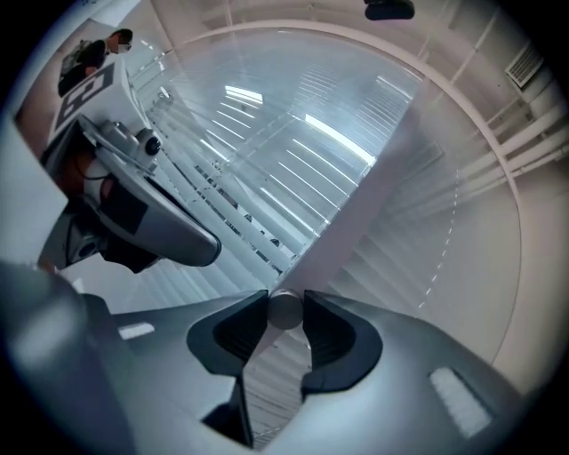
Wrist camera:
Q: how far is point <221, 180> from point <239, 243> in real life
Roughly is fine.
A: ~4 inches
Q: If I'm looking through this camera, how far away is point <221, 180>? Roughly is fine.
A: ~7 inches
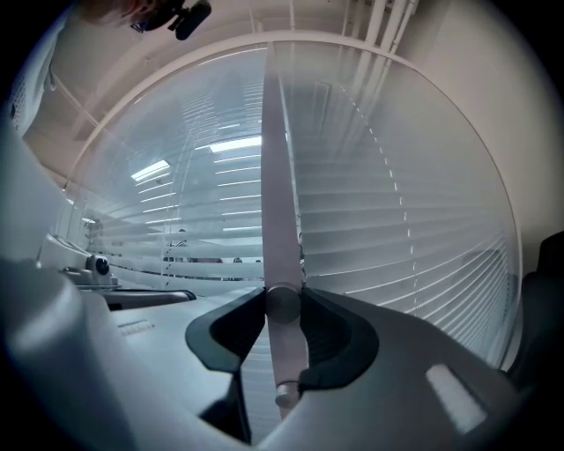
Q: how far is point <378, 145> from point <292, 230> in real life
Roughly is fine.
A: ~8 inches
Q: If I'm looking through this camera, how far away is point <292, 230>? Roughly is fine.
A: ~4 inches
